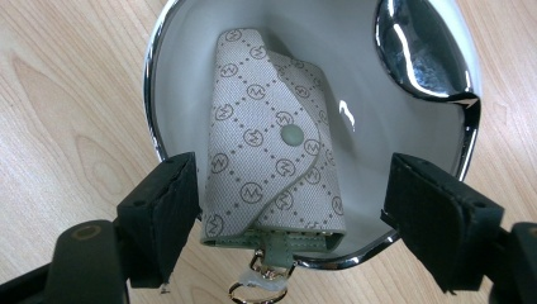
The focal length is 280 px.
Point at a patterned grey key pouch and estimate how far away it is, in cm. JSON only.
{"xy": [272, 210], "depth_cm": 10.9}
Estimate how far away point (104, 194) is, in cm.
17.8
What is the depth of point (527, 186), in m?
0.239
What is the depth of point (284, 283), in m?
0.118
